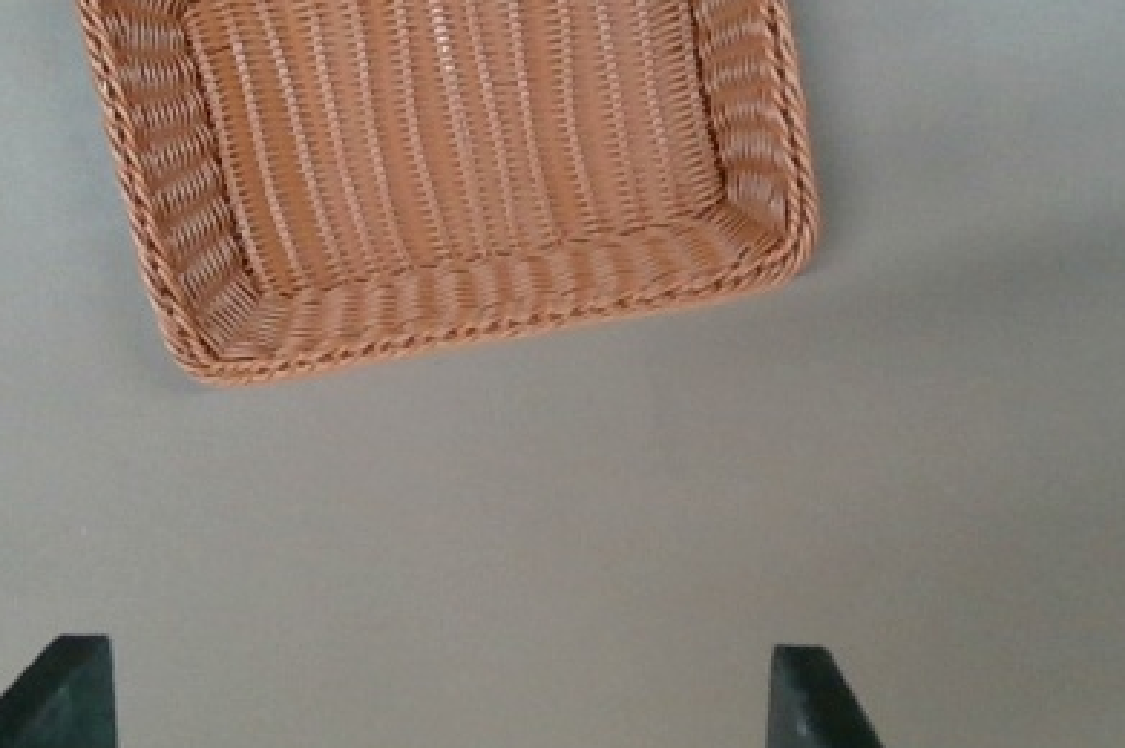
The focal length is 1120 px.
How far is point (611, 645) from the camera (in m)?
0.67
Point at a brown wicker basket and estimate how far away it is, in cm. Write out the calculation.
Pixel: (470, 87)
Endpoints: (119, 164), (787, 29)
Apparent size = √((787 - 119)² + (164 - 29)²) = 682 px
Real size ≈ 34.3 cm
Depth = focal length · real size / apparent size = 1120 · 34.3 / 682 = 56.3 cm
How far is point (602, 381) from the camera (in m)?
0.64
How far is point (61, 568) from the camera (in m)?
0.67
